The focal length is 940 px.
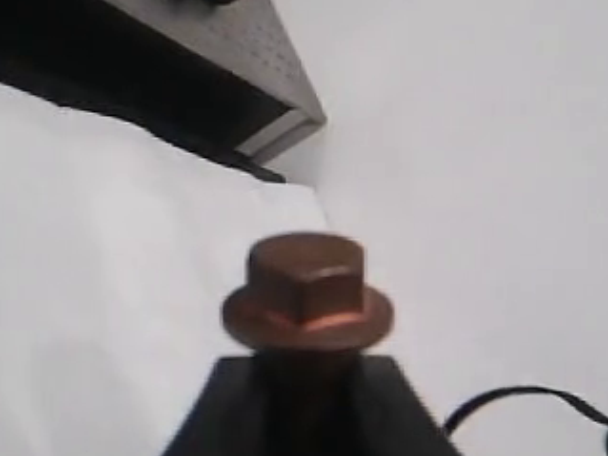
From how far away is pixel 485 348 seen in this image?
84.8 cm

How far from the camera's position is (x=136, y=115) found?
73.6cm

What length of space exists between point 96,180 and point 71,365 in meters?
0.151

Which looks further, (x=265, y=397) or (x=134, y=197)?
(x=134, y=197)

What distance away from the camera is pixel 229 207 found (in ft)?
2.500

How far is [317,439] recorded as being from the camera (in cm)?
10.4

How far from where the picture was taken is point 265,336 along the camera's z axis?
99mm

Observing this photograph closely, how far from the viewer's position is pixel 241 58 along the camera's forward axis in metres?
0.805

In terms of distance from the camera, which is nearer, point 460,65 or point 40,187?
point 40,187

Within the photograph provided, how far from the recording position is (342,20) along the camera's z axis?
3.167 ft

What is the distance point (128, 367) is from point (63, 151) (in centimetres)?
14.5

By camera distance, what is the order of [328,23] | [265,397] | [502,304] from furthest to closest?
[328,23] → [502,304] → [265,397]

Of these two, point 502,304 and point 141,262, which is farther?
point 502,304

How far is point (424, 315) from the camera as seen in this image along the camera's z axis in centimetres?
87.9

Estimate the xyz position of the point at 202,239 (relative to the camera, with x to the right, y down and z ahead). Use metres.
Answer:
(-0.074, 0.008, 0.691)

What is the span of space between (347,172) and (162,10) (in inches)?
11.94

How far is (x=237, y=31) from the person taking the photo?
840mm

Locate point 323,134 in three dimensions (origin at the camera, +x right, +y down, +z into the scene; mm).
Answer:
(20, -96, 958)

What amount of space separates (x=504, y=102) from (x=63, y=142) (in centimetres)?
44.5

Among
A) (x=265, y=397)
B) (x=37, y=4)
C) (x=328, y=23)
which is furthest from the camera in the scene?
(x=328, y=23)

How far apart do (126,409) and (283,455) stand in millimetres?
419

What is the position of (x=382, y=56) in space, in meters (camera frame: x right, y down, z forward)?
(0.079, -0.173, 0.937)

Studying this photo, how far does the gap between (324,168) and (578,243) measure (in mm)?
263
